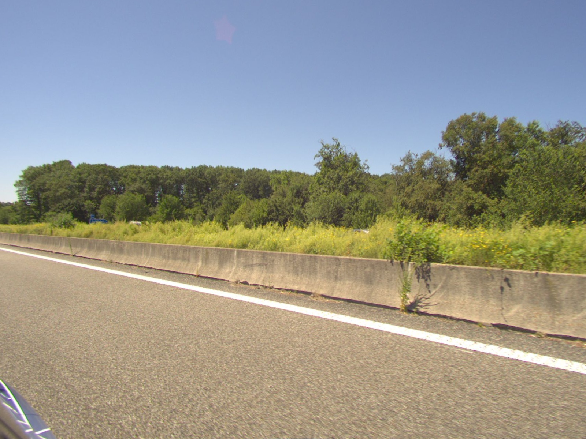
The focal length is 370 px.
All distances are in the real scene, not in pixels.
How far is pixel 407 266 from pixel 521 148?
148 feet

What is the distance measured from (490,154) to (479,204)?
19.0ft

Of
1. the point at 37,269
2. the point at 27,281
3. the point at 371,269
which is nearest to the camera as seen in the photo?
the point at 371,269

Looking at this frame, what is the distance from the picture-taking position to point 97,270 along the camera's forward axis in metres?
11.6

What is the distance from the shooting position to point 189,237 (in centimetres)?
1190

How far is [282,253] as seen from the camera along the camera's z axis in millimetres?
7969

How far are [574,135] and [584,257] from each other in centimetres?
4890

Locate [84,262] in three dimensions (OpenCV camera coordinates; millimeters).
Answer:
(-7974, 1616, 14213)

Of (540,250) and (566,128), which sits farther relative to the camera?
(566,128)

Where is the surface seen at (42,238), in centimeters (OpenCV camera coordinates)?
(-1343, 100, 2000)

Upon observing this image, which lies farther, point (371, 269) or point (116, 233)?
point (116, 233)

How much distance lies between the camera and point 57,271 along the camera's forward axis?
1176 centimetres

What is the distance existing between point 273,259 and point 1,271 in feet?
31.8

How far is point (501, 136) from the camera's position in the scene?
48.8 meters

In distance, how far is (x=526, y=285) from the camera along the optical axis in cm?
478

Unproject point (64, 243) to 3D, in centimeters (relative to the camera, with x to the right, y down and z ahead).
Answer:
(-1077, 111, 1757)

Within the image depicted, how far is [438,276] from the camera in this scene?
5.59m

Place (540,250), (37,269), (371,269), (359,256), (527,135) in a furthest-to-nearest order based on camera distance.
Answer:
(527,135), (37,269), (359,256), (371,269), (540,250)

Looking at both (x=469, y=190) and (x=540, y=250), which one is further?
(x=469, y=190)

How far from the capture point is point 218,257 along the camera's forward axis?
942 cm

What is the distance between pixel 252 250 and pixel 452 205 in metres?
44.3

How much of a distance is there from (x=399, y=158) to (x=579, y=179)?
3705cm

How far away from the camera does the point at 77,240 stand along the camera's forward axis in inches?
647
